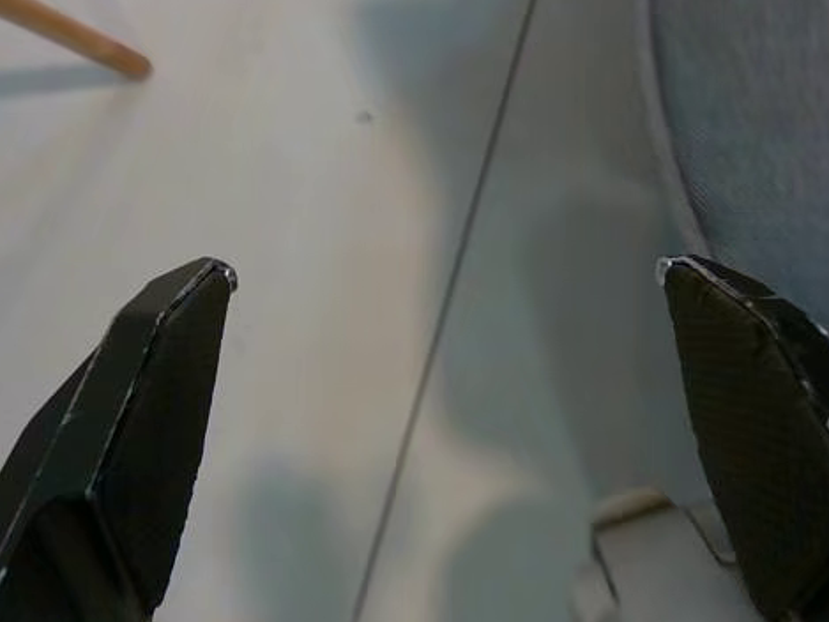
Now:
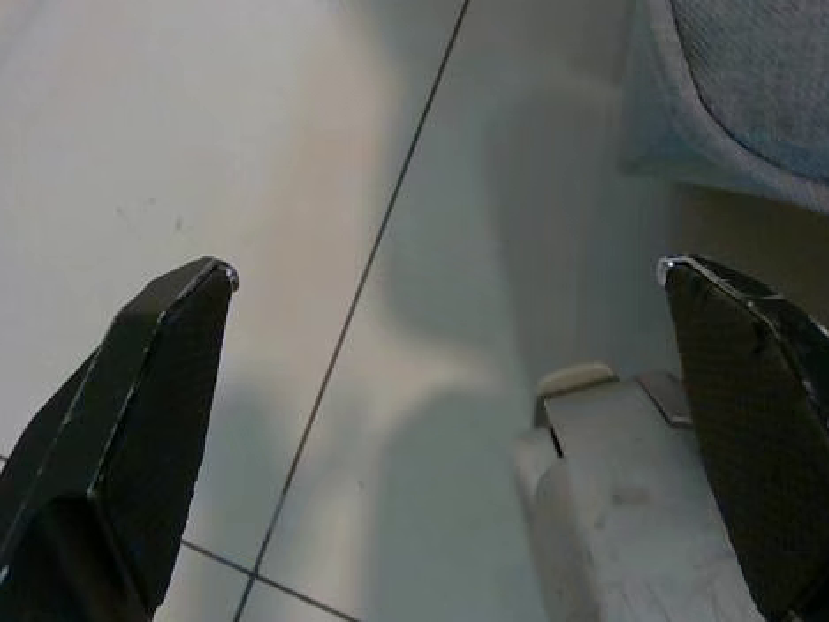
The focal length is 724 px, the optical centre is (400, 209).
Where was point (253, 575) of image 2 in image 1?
out of view
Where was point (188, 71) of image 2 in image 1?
[242, 200]
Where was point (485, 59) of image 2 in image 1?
[521, 170]
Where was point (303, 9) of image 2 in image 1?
[345, 135]
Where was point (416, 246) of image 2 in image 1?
[468, 356]
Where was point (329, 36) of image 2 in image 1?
[372, 158]
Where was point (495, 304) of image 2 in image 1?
[551, 411]
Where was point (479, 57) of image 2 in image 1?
[516, 168]
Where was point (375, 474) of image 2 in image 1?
[443, 593]
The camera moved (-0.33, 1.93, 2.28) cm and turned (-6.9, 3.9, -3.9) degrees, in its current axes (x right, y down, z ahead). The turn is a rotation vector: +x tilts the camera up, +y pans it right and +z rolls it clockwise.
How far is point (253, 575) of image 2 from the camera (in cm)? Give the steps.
In image 1: out of view, so can't triangulate
Depth by eye: about 50.6 cm
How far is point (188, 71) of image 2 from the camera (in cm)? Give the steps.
In image 1: (242, 200)
Lens distortion: small
With the camera's turn undone = (242, 200) rotated by (6.9, -3.9, 3.9) degrees = (192, 99)
Shift in y = 99 - 71 = 28 px
Pixels from centre = 99 - 209 = -110 px
Depth = (focal length * move down - pixels from centre * move ahead) / shift = (724 * 1.93 - (-110) * 2.28) / 28 = (1397.32 - (-250.8)) / 28 = 1648.12 / 28 = 58.9 cm
